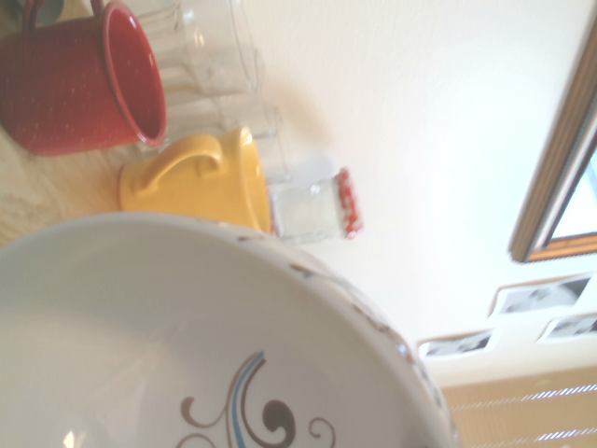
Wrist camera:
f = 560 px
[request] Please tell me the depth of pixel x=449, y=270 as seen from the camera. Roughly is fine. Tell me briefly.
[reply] Along the camera's viewing axis, pixel x=449, y=270 is 102 centimetres out.
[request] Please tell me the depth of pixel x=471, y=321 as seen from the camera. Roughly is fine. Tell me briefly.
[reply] Along the camera's viewing axis, pixel x=471, y=321 is 123 centimetres out.
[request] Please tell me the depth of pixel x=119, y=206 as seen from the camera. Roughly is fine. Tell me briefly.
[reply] Along the camera's viewing axis, pixel x=119, y=206 is 48 centimetres out.
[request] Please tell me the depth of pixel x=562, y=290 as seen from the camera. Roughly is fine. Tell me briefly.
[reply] Along the camera's viewing axis, pixel x=562, y=290 is 117 centimetres out.
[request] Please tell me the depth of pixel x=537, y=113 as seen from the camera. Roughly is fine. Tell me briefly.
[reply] Along the camera's viewing axis, pixel x=537, y=113 is 71 centimetres out.
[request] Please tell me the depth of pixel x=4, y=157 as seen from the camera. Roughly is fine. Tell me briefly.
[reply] Along the camera's viewing axis, pixel x=4, y=157 is 33 centimetres out.
